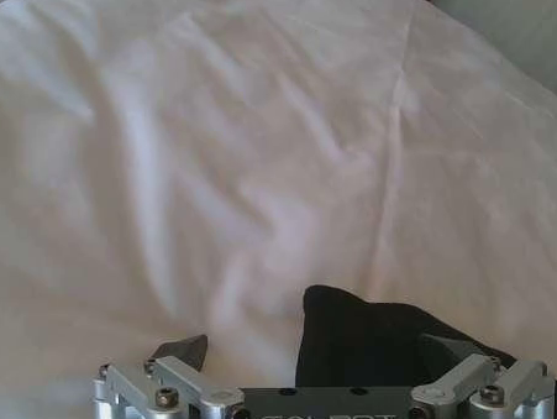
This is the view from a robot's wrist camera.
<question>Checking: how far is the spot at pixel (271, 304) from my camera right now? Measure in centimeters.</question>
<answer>23.0 cm</answer>
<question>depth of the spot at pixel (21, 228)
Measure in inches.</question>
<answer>7.6 in</answer>
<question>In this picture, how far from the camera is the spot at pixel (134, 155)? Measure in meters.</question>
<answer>0.265 m</answer>
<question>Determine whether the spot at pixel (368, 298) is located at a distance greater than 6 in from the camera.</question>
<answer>yes</answer>
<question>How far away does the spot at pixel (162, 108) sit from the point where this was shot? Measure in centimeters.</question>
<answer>30.9 cm</answer>
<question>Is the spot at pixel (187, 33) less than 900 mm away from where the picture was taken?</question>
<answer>yes</answer>
